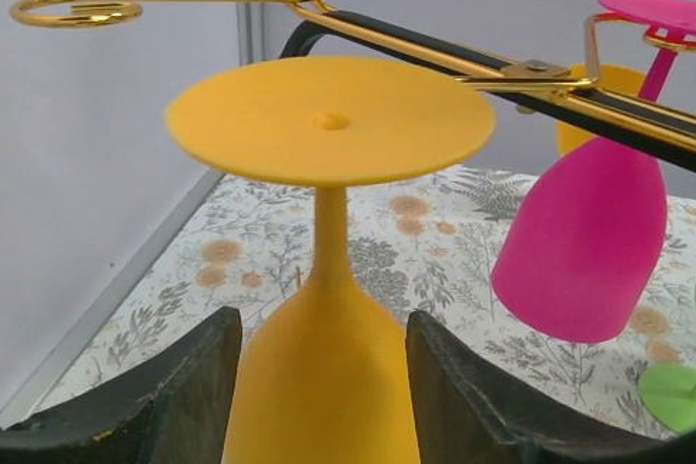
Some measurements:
1. Tool tip moves 0.1 m along its heading. Still short of the gold hook at (93,9) afterwards?
yes
2. Is the tool tip left of the gold hook at (93,9)?
no
